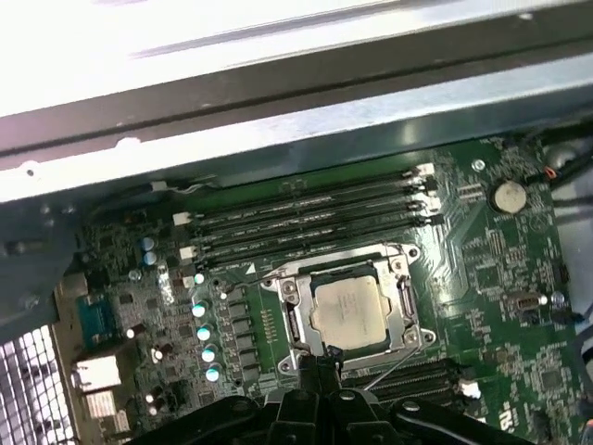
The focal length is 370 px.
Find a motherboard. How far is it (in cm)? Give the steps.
Pixel: (414, 263)
Edges: (85, 345), (565, 286)
Size in pixels = sqrt((565 - 85)^2 + (345 - 286)^2) = 484 px
True size: about 30.6 cm
Depth = focal length * true size / size in pixels = 370 * 30.6 / 484 = 23.4 cm
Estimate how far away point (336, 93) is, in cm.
8.2
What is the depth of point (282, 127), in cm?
8.2
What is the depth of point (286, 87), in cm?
8.1
